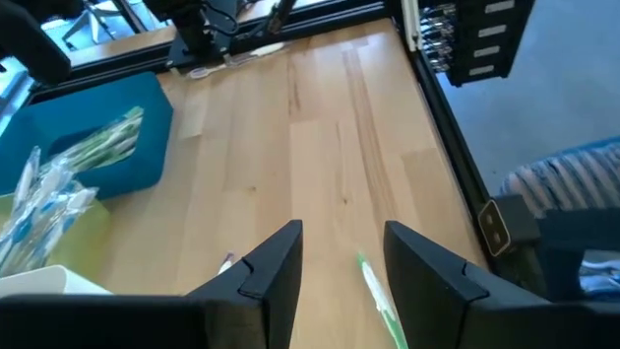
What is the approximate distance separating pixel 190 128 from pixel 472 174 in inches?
16.27

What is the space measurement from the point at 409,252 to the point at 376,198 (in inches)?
11.51

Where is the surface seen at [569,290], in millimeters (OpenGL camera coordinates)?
(220, -98, -264)

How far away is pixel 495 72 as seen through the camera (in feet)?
2.128

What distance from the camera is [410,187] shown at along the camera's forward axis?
36.8 cm

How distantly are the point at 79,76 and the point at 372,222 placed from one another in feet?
2.283

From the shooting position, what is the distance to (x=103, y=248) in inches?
16.33

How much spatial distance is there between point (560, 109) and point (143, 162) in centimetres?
160.3

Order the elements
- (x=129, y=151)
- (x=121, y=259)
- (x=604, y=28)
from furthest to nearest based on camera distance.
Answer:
(x=604, y=28) > (x=129, y=151) > (x=121, y=259)

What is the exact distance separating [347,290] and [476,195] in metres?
0.172

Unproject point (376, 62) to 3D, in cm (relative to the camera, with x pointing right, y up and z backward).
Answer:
(10.5, 17.7, -50.5)

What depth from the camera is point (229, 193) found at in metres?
0.421

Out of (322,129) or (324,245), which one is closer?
(324,245)

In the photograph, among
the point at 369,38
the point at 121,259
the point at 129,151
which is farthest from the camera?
the point at 369,38

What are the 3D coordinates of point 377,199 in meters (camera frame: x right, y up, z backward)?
(0.078, -0.029, -0.368)

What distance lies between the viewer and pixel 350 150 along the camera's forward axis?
41.6 centimetres

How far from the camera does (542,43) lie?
1.580 m

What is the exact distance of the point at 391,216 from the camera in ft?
1.157

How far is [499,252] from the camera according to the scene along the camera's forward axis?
0.921 feet

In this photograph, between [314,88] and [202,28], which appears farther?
[202,28]

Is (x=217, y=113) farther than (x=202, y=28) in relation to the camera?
No

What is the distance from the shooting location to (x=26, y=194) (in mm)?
398

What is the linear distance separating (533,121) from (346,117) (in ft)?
4.168
